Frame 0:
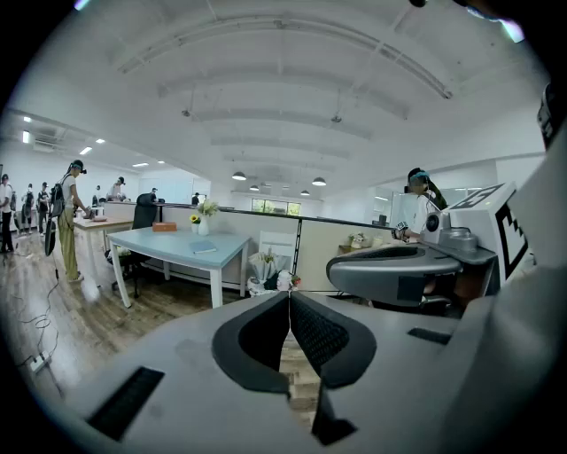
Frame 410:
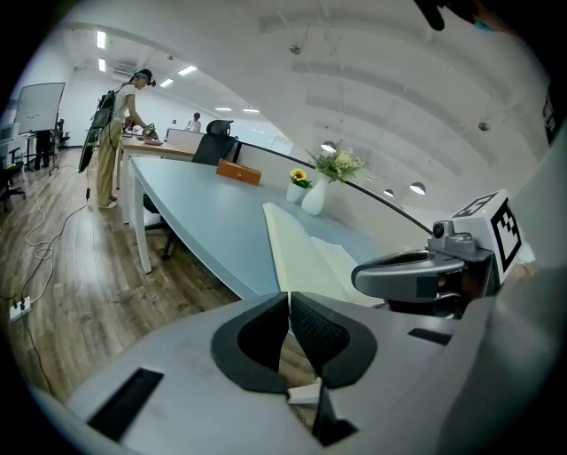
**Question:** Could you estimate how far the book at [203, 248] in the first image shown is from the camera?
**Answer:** 0.80 m

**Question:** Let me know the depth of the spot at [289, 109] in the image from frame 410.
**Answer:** 3.32 m

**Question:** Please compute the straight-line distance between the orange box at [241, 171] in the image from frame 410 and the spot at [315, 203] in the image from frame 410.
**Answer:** 0.43 m

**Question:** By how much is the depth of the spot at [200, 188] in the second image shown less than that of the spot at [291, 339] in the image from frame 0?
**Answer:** 0.59 m

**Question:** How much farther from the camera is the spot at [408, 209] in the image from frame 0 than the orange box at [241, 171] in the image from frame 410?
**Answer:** 3.12 m

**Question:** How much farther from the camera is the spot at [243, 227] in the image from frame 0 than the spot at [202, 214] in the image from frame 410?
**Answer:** 1.21 m

